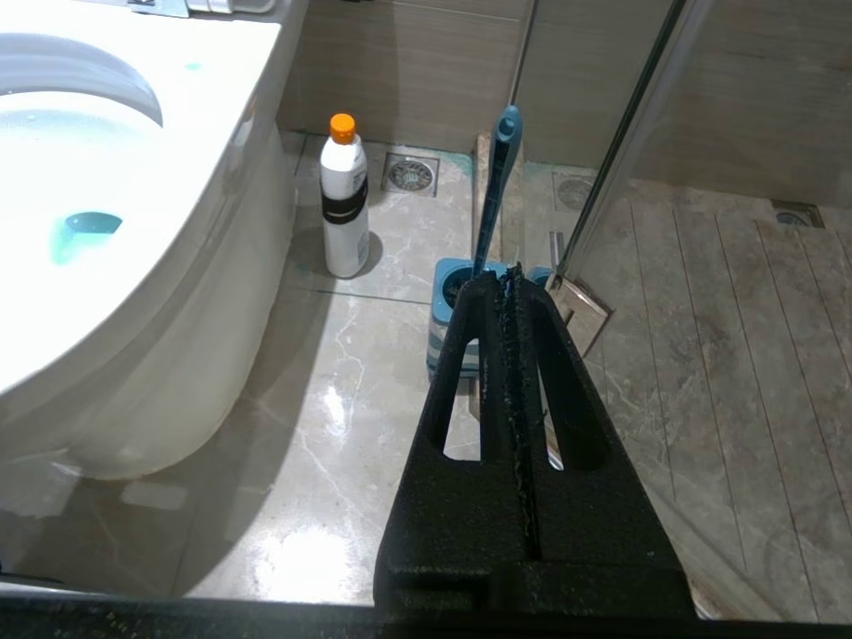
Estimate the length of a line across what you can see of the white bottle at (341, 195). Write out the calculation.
Real span: about 5.8 cm
Edges: (322, 196), (367, 195)
Apparent span = sqrt((367 - 322)^2 + (196 - 195)^2) = 45 px
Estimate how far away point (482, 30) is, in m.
0.86
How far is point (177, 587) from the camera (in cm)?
59.6
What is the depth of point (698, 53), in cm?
33.5
